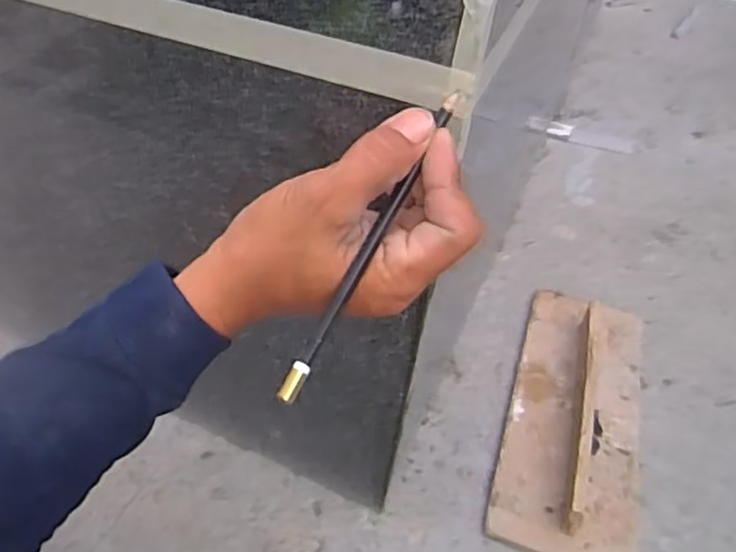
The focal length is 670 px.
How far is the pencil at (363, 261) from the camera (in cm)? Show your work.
Opposite edges: (455, 97), (280, 403)
True span parallel to the image plane: about 16.3 cm
Span in the image = sqrt((455 - 280)^2 + (403 - 97)^2) = 353 px
Distance = focal length * true span / span in the image = 670 * 16.3 / 353 = 30.9 cm
